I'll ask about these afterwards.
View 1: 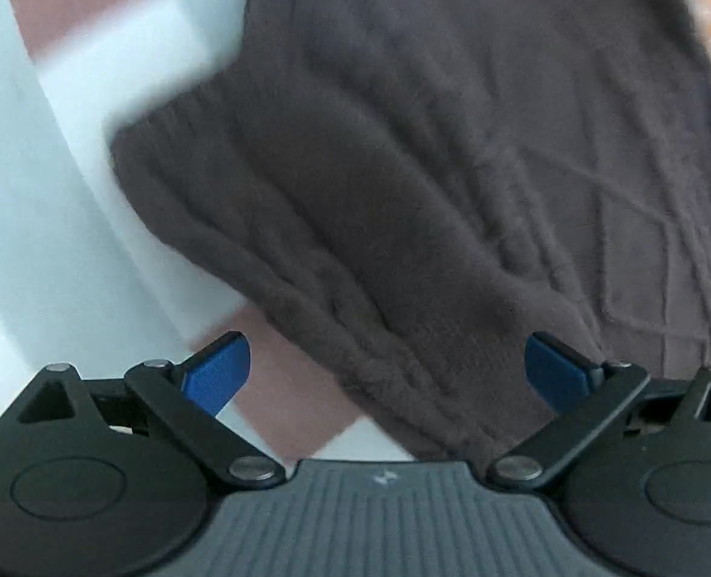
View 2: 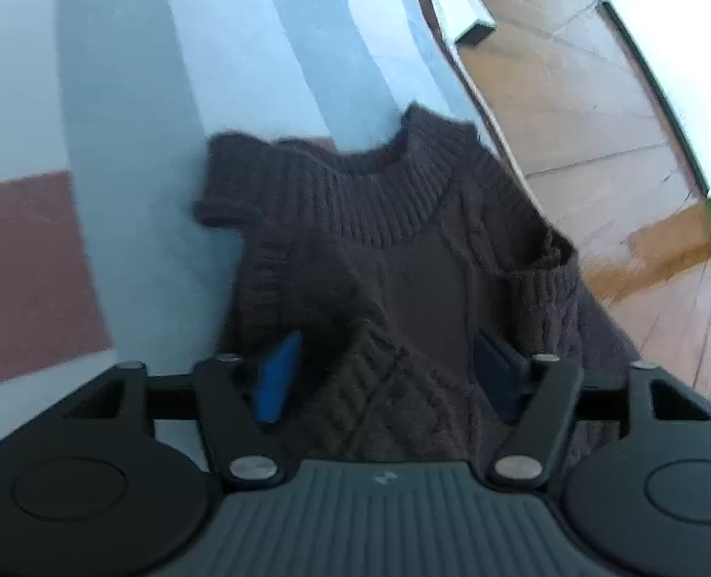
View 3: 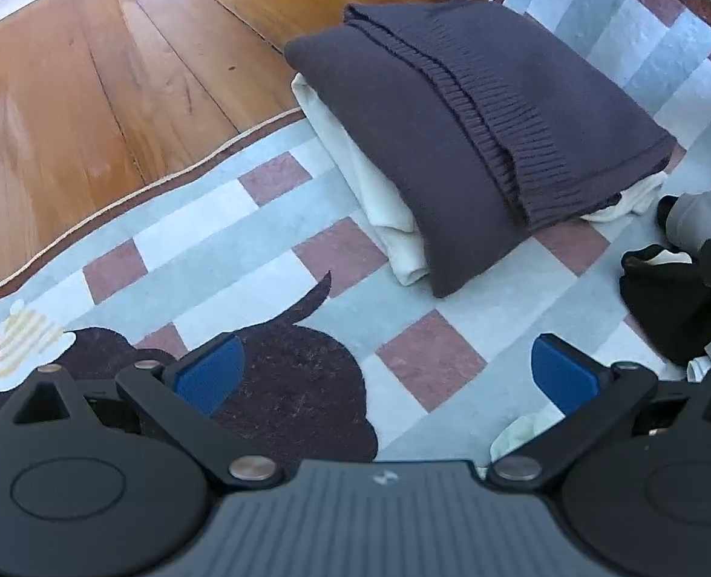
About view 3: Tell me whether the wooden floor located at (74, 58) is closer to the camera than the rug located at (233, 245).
nope
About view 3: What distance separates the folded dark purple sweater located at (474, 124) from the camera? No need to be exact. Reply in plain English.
The depth is 377 mm.
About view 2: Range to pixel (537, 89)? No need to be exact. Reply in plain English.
Pixel (537, 89) sits about 435 mm away.
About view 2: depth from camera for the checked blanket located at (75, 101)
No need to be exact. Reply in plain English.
The checked blanket located at (75, 101) sits about 146 mm away.
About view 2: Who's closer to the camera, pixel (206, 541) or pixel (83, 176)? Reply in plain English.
pixel (206, 541)
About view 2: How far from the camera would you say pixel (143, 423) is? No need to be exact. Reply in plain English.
The depth is 77 mm.
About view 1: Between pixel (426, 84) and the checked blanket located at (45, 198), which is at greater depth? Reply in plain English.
Pixel (426, 84) sits farther back.
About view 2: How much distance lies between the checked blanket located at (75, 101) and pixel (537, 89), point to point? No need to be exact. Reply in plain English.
The distance is about 451 mm.
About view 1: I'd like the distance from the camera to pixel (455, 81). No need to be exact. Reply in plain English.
It's 196 mm away.
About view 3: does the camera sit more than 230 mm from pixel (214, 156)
yep
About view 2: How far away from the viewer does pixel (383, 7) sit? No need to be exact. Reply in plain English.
About 268 mm from the camera.
